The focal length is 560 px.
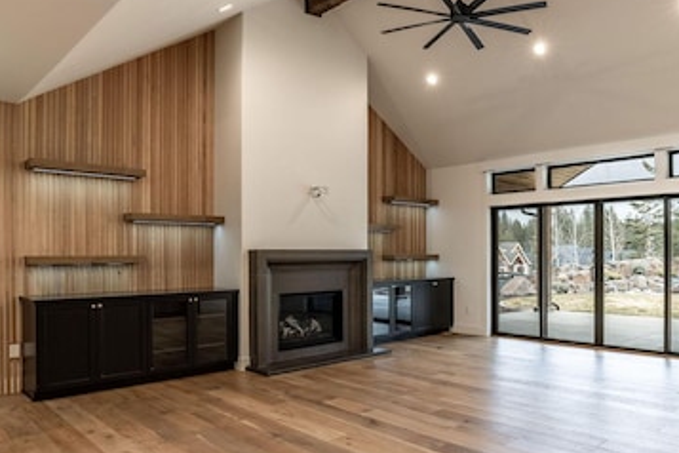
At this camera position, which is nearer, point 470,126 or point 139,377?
point 139,377

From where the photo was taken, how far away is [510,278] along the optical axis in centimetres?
840

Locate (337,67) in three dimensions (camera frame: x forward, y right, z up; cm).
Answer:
(729, 3, 200)

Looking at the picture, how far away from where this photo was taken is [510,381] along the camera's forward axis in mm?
5335

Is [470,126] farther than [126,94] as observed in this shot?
Yes

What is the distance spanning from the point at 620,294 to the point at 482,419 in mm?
3904

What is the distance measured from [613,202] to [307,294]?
13.8 ft

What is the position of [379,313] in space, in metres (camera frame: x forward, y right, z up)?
(8.10, 0.62, -1.28)

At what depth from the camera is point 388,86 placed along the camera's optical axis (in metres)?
8.23

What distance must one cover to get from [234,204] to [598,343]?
5.04 metres

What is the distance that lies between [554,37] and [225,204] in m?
4.18

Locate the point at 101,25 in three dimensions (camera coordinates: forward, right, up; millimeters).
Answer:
(3937, -1462, 1262)

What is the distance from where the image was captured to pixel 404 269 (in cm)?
896

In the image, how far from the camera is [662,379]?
5.05m

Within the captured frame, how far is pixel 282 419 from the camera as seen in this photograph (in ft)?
14.6

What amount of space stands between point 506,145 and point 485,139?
1.06 feet

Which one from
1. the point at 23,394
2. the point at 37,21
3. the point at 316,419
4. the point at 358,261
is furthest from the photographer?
the point at 358,261

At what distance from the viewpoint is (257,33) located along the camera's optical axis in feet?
21.8

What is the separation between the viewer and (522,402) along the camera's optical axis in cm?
455

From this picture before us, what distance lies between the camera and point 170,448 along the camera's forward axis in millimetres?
3898

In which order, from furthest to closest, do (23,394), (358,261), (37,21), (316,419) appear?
(358,261)
(23,394)
(316,419)
(37,21)

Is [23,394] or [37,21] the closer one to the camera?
[37,21]

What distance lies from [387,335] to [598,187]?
12.1ft
